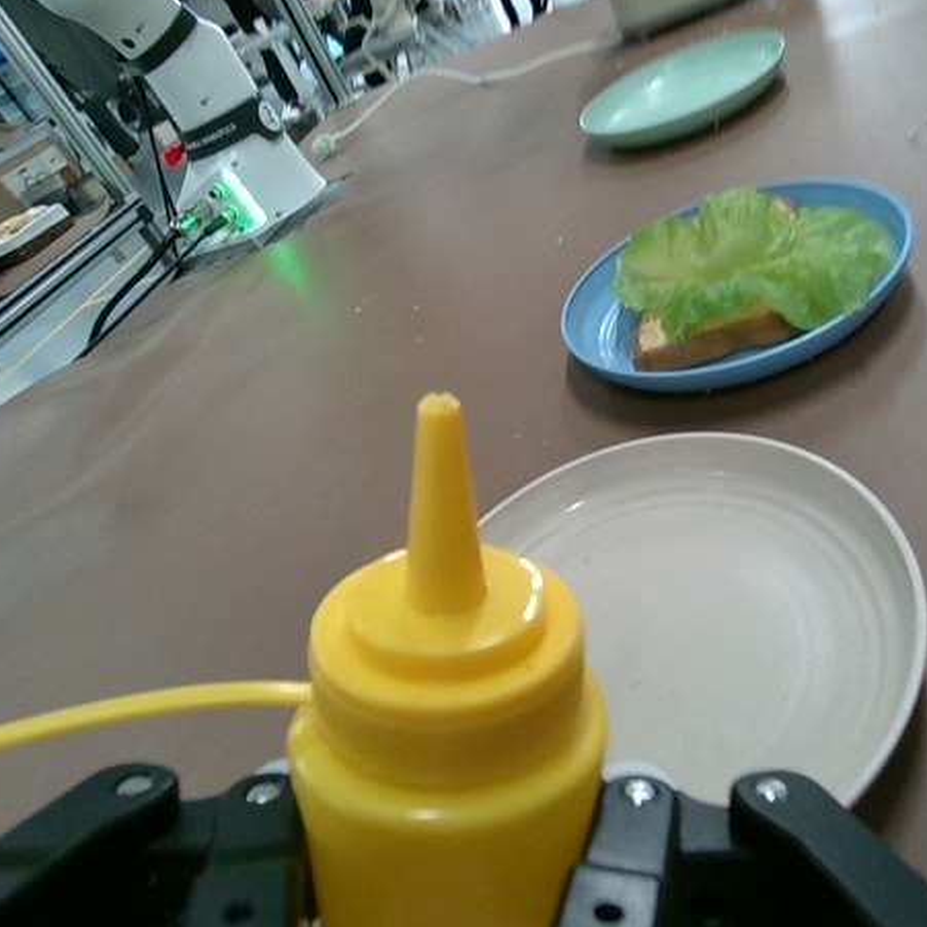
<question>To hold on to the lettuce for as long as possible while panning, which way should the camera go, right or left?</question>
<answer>Right</answer>
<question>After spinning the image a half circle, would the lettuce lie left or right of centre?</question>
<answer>Left</answer>
